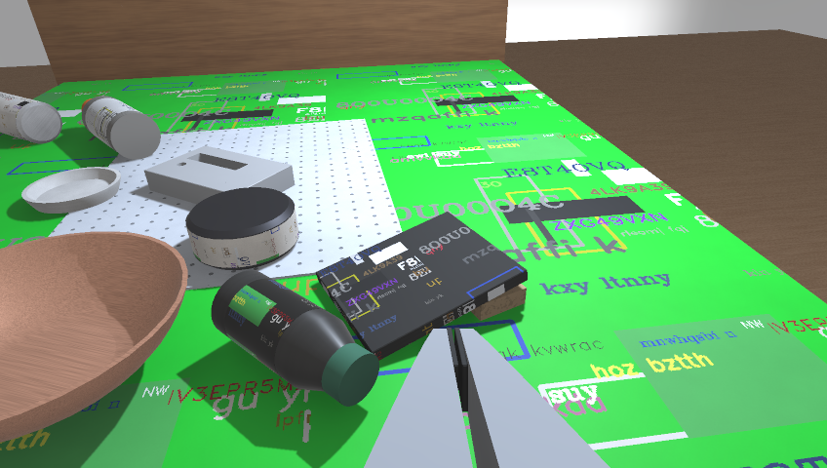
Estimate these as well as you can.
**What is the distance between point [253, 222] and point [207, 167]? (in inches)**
About 6.6 in

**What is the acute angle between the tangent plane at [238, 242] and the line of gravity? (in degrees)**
About 2°

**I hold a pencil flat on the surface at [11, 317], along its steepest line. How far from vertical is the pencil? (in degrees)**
About 55°

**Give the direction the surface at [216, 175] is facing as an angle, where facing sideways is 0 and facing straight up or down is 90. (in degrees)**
About 90°

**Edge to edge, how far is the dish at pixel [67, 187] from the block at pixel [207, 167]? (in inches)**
About 1.0 in

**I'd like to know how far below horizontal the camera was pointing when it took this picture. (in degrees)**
About 30°

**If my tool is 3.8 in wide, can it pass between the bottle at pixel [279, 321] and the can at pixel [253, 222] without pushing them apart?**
No

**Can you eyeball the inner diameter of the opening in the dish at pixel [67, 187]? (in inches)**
About 3.1 in

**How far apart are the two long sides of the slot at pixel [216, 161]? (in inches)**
About 0.7 in

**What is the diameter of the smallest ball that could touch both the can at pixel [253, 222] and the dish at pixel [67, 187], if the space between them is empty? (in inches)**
About 5.5 in

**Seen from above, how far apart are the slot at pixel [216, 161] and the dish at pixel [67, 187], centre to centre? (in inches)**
About 5.5 in

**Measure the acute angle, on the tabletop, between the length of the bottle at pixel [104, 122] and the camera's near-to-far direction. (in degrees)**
About 43°

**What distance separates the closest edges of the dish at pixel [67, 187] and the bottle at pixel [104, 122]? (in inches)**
About 1.6 in

